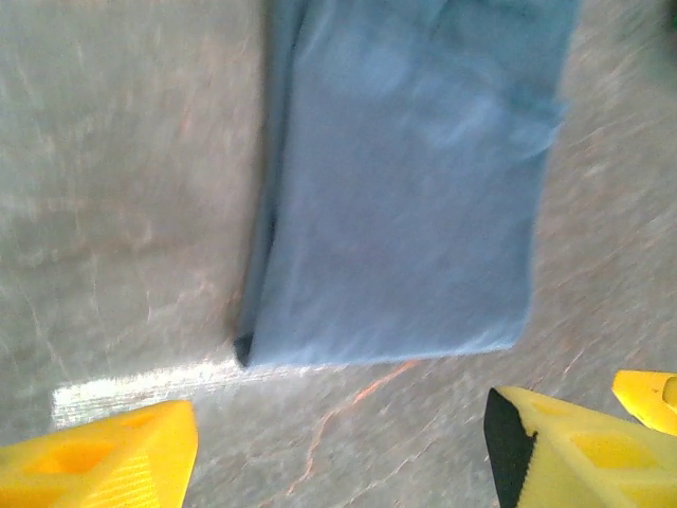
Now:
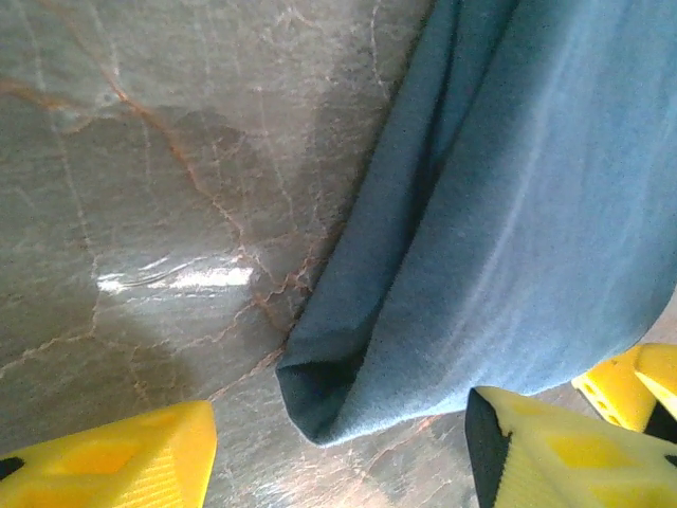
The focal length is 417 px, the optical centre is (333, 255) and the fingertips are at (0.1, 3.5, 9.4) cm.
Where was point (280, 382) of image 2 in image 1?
[235, 353]
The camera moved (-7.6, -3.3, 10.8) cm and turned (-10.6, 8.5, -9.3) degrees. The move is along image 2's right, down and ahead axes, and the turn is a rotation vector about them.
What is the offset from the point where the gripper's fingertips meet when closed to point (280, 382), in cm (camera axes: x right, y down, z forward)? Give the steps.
Match in image 1: (235, 353)
Lens distortion: small
Without the rotation = (235, 353) rotated by (10.6, -8.5, 9.3) degrees = (161, 255)
Disparity in y = 255 - 382 = -127 px
Pixels from centre = 255 - 255 = 0 px
Depth = (focal length * move down - pixels from centre * move ahead) / disparity = (417 * (-3.3) - 0 * 10.8) / (-127) = (-1376.1 - 0) / (-127) = -1376.1 / (-127) = 10.8 cm
Right of the camera = (x - centre x) * depth / focal length = (280 - 333) * 10.8 / 417 = -1.4 cm
Down from the camera = (y - centre y) * depth / focal length = (382 - 255) * 10.8 / 417 = 3.3 cm
Offset = (right, down, depth) - fingertips = (-1.4, 3.3, 10.8) - (0.1, 3.5, 9.4) = (-1.5, -0.2, 1.4) cm
Between the fingers? maybe
